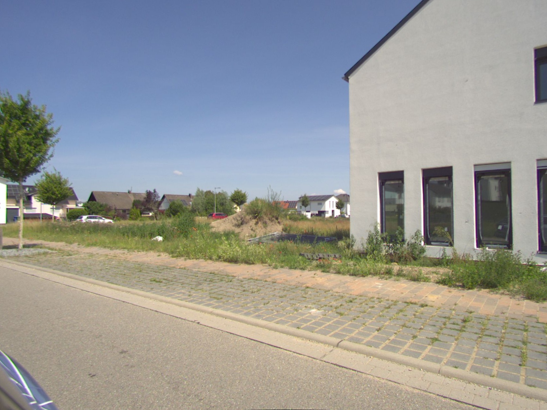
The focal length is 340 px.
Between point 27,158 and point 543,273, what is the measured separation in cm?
1520

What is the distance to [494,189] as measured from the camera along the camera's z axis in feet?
29.7

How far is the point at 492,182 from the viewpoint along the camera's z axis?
9.06 metres

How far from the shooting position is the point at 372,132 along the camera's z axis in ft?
36.3

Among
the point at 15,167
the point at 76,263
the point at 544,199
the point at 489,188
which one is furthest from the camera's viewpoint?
the point at 15,167

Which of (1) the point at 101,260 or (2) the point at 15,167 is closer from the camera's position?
(1) the point at 101,260

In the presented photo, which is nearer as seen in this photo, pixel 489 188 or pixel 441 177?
pixel 489 188

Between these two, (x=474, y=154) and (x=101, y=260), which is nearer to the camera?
(x=474, y=154)

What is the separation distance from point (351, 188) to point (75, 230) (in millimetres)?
19200

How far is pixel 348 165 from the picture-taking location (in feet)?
38.1

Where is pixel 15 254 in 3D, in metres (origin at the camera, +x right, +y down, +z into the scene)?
(-8.98, 1.66, 12.32)

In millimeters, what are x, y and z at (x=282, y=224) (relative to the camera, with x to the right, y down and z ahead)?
(498, 1001, 17723)

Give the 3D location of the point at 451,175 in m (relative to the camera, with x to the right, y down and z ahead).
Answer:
(5.10, -0.83, 9.56)

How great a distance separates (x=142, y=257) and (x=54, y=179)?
35.9m

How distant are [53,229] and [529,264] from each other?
26721mm

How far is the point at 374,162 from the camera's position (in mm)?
11000

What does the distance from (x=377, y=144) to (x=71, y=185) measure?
4000 centimetres

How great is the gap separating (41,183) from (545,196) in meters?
44.4

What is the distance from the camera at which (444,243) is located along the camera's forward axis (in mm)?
9826

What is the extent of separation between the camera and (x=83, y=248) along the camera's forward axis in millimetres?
14338

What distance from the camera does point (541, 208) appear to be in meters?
8.23

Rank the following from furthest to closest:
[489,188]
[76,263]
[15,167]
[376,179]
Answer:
[15,167]
[376,179]
[76,263]
[489,188]

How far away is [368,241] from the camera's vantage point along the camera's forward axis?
11056 mm
